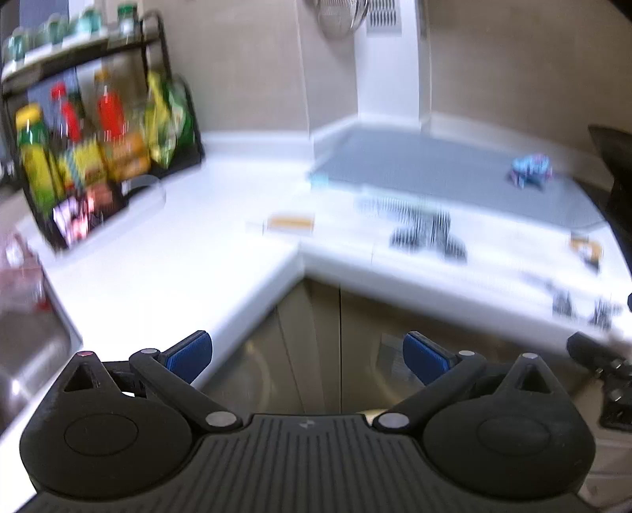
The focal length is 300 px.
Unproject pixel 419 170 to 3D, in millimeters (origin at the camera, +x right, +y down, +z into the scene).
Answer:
(182, -155, 451)

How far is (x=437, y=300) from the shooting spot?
10.31 inches

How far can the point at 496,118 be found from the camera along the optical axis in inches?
22.62

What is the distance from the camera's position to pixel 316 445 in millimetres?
51

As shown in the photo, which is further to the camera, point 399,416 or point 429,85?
point 429,85

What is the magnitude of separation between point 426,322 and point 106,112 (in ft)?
2.127

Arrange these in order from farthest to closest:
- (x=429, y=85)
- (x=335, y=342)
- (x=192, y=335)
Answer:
(x=429, y=85)
(x=335, y=342)
(x=192, y=335)

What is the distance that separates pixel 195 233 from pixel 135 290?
12.0cm

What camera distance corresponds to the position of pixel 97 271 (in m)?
0.337

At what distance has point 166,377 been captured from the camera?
0.078m

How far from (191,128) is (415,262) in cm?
57.4

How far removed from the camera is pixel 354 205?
361 millimetres

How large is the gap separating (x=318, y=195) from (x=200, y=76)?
1.401 feet

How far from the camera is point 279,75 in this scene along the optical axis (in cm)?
44.8

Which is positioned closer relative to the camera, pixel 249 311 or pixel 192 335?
pixel 192 335

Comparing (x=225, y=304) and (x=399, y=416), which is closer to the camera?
(x=399, y=416)

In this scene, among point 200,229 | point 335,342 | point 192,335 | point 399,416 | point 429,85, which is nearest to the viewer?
point 399,416

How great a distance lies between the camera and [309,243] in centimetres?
32.1

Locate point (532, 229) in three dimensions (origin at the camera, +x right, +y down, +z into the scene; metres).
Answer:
(0.294, -0.045, 0.307)

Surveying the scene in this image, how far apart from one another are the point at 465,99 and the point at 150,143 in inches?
30.08

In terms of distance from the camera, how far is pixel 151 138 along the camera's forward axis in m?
0.534

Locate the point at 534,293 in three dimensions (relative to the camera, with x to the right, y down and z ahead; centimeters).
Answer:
(20.8, 2.9, 21.4)

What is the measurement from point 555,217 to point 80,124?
82.3cm
